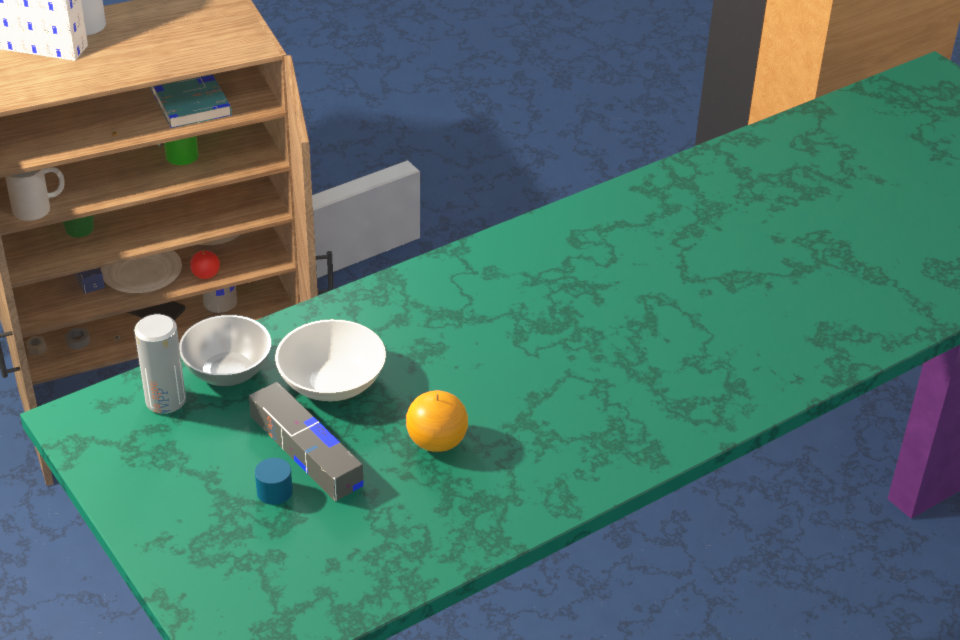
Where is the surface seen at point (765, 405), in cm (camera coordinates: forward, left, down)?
(220.1, -38.4, 11.5)

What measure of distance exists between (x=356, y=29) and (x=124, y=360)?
1.474m

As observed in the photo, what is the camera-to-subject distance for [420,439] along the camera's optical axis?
6.841ft

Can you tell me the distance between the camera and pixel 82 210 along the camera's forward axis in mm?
3258

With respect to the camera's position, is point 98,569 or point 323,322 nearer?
point 323,322

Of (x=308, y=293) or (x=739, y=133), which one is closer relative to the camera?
(x=739, y=133)

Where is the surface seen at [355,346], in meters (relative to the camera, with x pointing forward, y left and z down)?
(2.243, 0.171, 0.036)

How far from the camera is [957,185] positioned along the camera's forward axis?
102.34 inches

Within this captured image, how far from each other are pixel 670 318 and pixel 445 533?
522 millimetres

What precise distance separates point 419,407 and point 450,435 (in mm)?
53

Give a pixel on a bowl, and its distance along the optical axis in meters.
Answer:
[330,359], 2.245 meters

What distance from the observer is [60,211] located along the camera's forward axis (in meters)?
3.254

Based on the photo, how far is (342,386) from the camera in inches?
86.84

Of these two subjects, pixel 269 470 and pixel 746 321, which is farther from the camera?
pixel 746 321

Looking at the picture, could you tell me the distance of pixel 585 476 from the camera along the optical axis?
2.092 metres

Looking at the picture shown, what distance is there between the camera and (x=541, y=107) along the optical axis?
14.188 feet

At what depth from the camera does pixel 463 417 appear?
6.863 ft

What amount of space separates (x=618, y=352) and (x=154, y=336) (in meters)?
0.639
